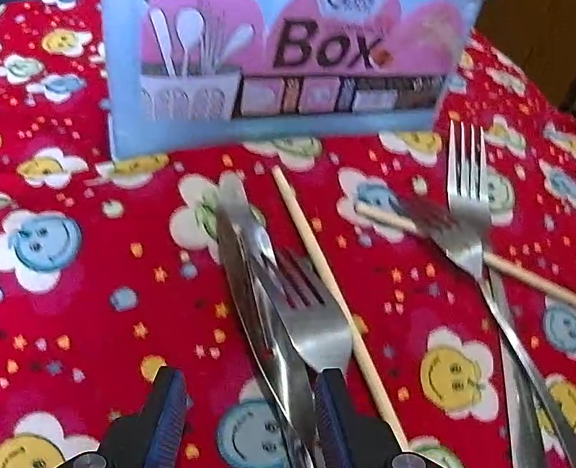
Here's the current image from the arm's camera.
Question: What distance is the spot at pixel (364,271) from the camera at?
Answer: about 0.178 m

Question: Which is farther away in this picture, the spot at pixel (118,410) or the spot at pixel (267,53)?
Answer: the spot at pixel (267,53)

Question: Give the depth of the spot at pixel (204,132) relative to the camera.
Answer: about 0.203 m

Question: Find the distance between the spot at pixel (364,271) and the spot at pixel (299,457).
Answer: about 0.080 m

